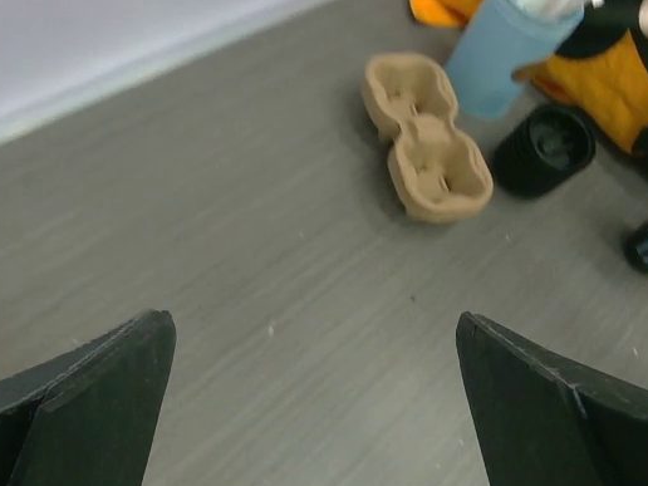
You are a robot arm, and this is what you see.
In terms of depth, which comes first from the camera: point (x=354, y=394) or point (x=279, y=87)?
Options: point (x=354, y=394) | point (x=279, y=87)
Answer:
point (x=354, y=394)
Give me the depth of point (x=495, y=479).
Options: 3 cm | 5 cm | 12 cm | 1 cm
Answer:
12 cm
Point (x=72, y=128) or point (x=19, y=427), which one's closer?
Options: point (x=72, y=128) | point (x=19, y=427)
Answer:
point (x=19, y=427)
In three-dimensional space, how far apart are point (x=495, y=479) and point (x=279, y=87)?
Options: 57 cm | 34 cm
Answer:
57 cm
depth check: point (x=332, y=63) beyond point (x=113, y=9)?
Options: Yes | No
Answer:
Yes
